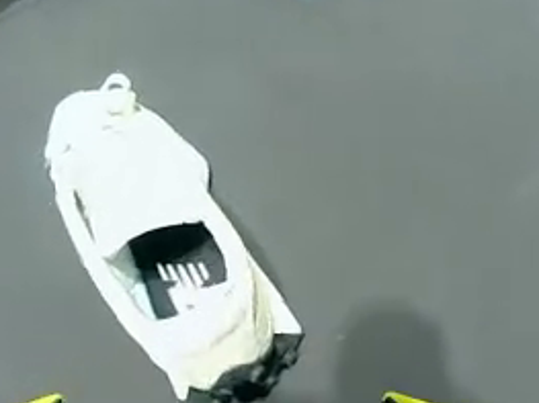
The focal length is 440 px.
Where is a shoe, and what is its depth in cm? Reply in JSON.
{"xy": [169, 271], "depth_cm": 28.3}
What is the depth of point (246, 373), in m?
0.220
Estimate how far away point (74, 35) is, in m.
0.487
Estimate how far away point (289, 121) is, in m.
0.355
